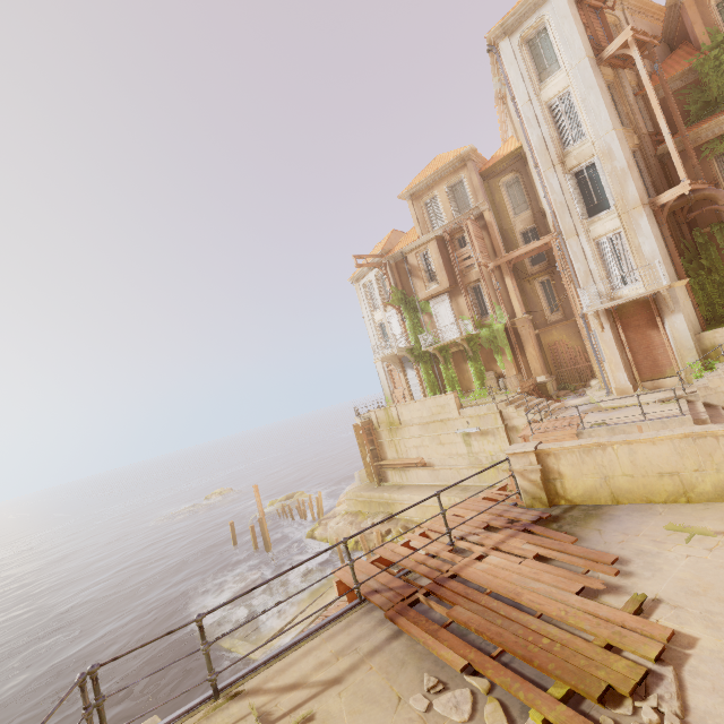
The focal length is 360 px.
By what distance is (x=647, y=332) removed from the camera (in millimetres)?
17266

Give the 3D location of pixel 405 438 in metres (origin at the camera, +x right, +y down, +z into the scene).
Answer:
(3.07, 5.38, 25.52)

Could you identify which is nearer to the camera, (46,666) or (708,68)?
(708,68)

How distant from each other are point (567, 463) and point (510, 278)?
792 inches

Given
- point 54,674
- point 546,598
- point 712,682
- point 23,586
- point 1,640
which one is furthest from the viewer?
point 23,586

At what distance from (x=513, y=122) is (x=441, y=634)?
97.5 ft

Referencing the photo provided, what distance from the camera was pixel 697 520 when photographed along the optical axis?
17.6ft

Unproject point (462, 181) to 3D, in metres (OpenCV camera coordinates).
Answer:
(7.30, -13.16, 26.41)

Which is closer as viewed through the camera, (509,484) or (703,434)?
(703,434)

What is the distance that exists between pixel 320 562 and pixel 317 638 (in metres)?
23.8

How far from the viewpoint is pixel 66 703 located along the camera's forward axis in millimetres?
18344

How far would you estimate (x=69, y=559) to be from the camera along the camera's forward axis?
50.7 m

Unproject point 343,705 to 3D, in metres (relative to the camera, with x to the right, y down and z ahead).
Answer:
(-0.20, 3.69, 3.89)

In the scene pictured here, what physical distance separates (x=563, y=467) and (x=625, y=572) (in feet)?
8.04

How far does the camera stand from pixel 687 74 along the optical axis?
1867 cm

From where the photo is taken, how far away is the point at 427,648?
13.9 feet

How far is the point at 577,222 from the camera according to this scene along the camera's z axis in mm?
18547

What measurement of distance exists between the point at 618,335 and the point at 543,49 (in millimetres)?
15429

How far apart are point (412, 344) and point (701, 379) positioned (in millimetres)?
17718

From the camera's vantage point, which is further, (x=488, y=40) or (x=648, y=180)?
(x=488, y=40)

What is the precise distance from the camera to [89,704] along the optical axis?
3988 millimetres

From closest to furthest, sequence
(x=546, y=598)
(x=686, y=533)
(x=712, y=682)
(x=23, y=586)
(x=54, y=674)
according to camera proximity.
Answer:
(x=712, y=682), (x=546, y=598), (x=686, y=533), (x=54, y=674), (x=23, y=586)

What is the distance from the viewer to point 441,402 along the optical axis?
904 inches
